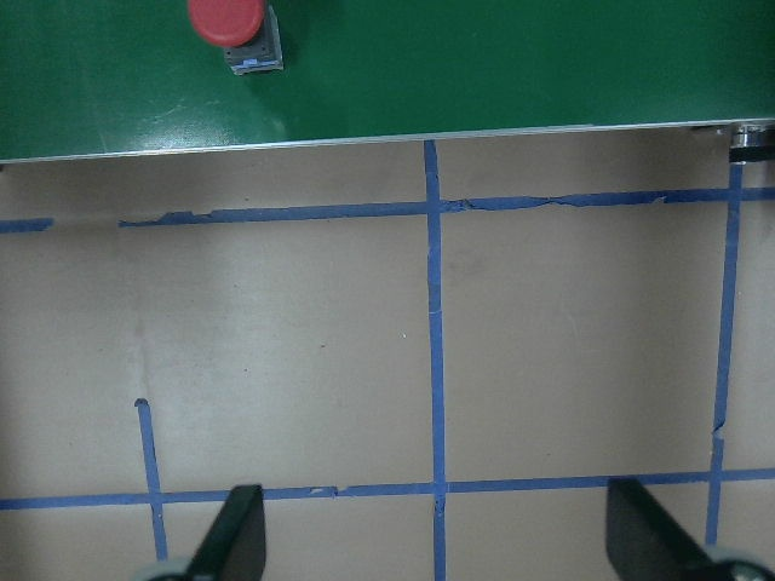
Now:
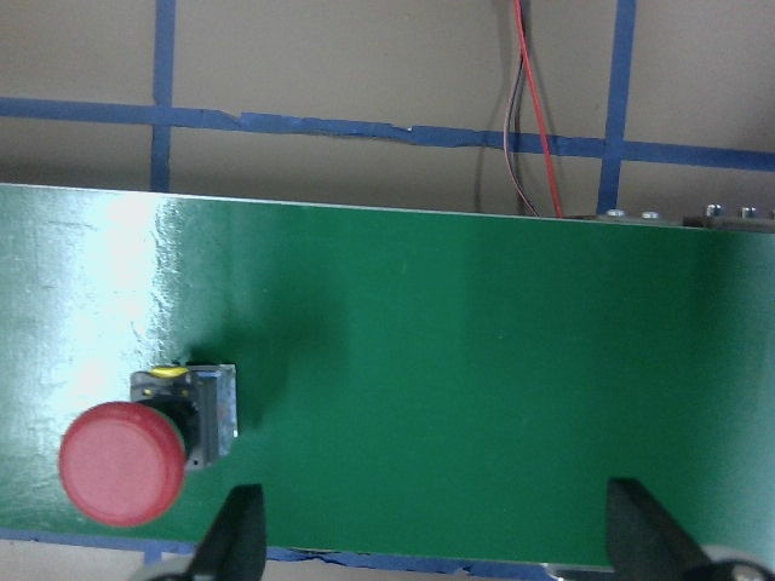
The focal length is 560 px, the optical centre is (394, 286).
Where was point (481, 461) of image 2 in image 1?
[703, 53]
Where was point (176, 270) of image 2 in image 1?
out of view
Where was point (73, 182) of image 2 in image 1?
out of view
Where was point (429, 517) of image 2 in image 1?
[670, 97]
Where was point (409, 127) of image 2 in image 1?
out of view
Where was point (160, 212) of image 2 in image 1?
out of view
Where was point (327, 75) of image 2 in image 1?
out of view
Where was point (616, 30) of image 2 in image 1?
out of view
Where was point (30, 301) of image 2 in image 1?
out of view
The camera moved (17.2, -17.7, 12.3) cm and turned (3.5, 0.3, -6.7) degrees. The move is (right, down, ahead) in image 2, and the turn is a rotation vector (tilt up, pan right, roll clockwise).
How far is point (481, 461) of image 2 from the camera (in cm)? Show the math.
Match in image 1: (703, 53)
Lens distortion: small
With the camera's turn undone = (703, 53) rotated by (-3.5, -0.3, 6.7) degrees = (715, 129)
Shift in y = 129 - 461 = -332 px
Pixels from centre = 129 - 286 = -157 px
Depth = (focal length * move down - pixels from centre * move ahead) / shift = (560 * (-17.7) - (-157) * 12.3) / (-332) = (-9912 - (-1931.1)) / (-332) = -7980.9 / (-332) = 24.0 cm
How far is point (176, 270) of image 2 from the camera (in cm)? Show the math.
Match in image 1: out of view, so can't triangulate
Depth: about 23.1 cm
